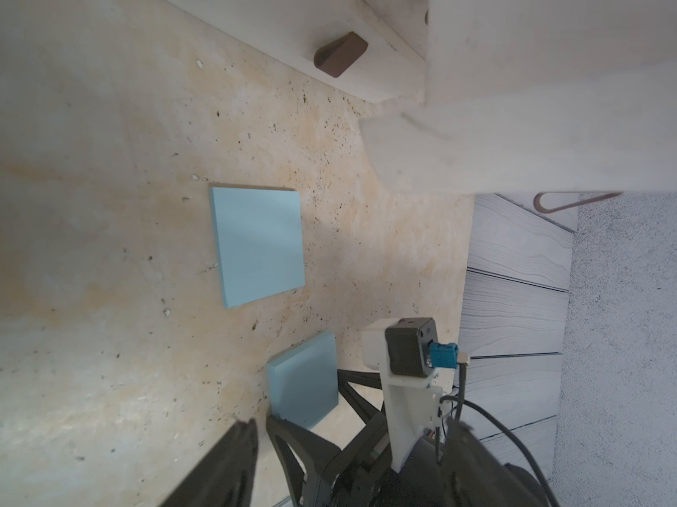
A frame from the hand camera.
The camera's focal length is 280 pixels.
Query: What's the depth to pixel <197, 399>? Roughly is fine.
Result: 18 centimeters.
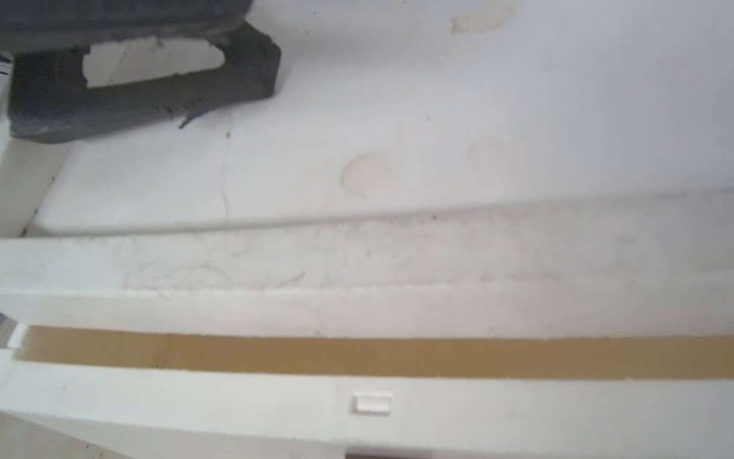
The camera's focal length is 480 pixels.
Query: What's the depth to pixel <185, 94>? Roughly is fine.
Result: 14 centimeters.
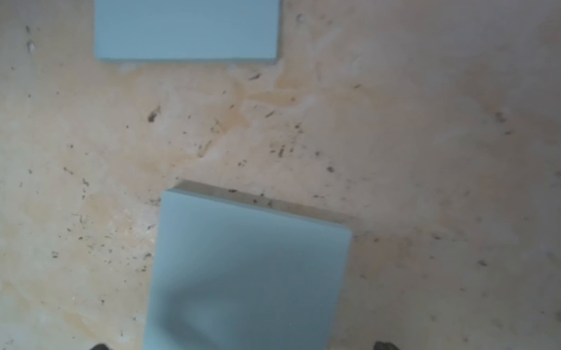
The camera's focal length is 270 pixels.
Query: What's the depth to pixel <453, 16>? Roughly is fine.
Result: 11 centimeters.
